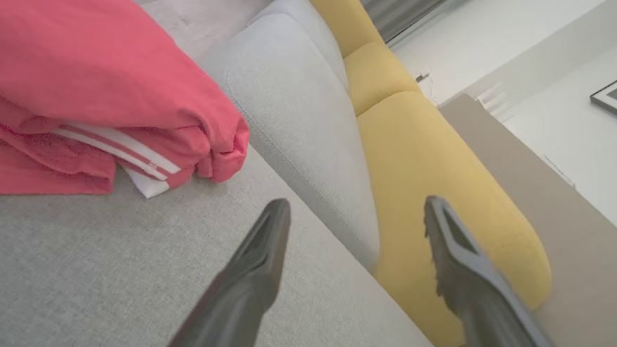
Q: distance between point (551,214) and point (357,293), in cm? 87.6 cm
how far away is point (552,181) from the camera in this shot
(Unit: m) 1.074 m
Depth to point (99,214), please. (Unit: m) 0.229 m
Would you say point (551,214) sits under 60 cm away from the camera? no
